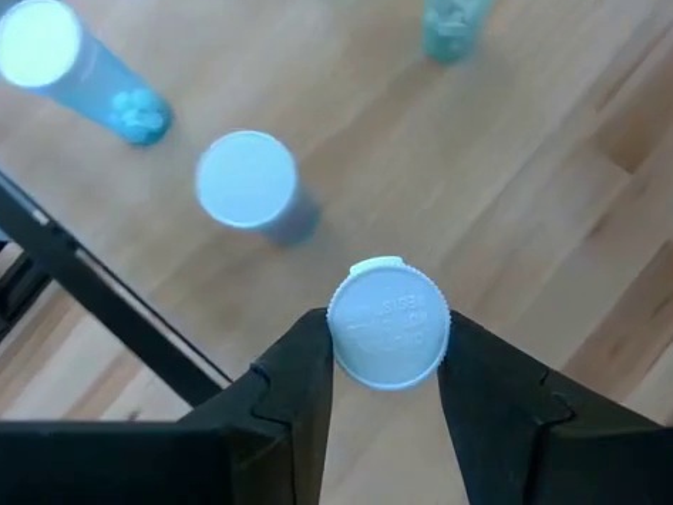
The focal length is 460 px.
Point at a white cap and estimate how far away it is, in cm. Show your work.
Location: (389, 323)
Edges: (336, 291), (441, 360)
Span in the image = √((441 - 336)² + (360 - 291)²) = 126 px
True span ≈ 2.6 cm
Depth = focal length · true span / span in the image = 460 · 2.6 / 126 = 9.5 cm
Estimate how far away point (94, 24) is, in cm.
18.9
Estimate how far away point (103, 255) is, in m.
0.184
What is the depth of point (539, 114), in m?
0.174
